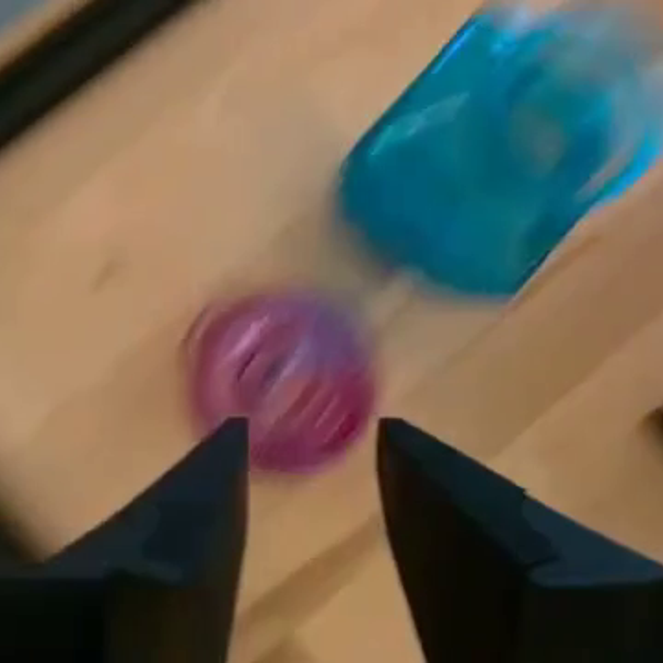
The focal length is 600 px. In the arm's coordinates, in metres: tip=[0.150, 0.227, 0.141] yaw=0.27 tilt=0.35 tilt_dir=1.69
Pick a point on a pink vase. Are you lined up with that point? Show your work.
Pink vase: at (280, 376)
Where the gripper would land: (262, 380)
Error right in the picture ≈ 0.008 m
Error up in the picture ≈ 0.002 m
Picture right, in the arm's axes = (cos(yaw), sin(yaw)) = (cos(0.27), sin(0.27)) = (0.964, 0.267)
Picture up, in the arm's axes = (-sin(yaw), cos(yaw)) = (-0.267, 0.964)
Move = error right * picture right + error up * picture up = 0.008 * (0.964, 0.267) + 0.002 * (-0.267, 0.964) = (0.007, 0.004) m
New position = tip + move = (0.150, 0.227) + (0.007, 0.004) = (0.157, 0.231) m
Length of the move = sqrt(0.007^2 + 0.004^2) = 0.008 m
Lined up (within 0.02 m)? 0.008 < 0.02, so yes
